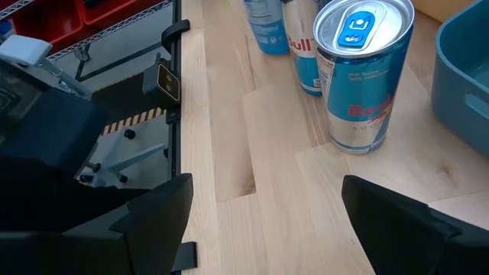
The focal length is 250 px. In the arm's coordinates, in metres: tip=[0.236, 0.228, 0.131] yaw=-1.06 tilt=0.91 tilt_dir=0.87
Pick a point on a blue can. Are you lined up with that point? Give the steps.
Blue can: at (294, 14)
Going straight down, the gripper lands at: (320, 224)
Gap right in the image ≈ 0.016 m, after correcting for the viewing angle (in raw pixels, the point is left of the landing spot)
Gap up in the image ≈ 0.146 m
Image right, in the arm's axes = (cos(yaw), sin(yaw)) = (cos(-1.06), sin(-1.06)) = (0.489, -0.872)
Image up, in the arm's axes = (-sin(yaw), cos(yaw)) = (0.872, 0.489)
Move = gap right × image right + gap up × image up = 0.016 × (0.489, -0.872) + 0.146 × (0.872, 0.489) = (0.135, 0.057) m
Target = tip + move = (0.236, 0.228) + (0.135, 0.057) = (0.371, 0.285) m
Length of the move = √(0.135² + 0.057²) = 0.147 m
Lined up (within 0.02 m)? 0.147 ≥ 0.02, so no
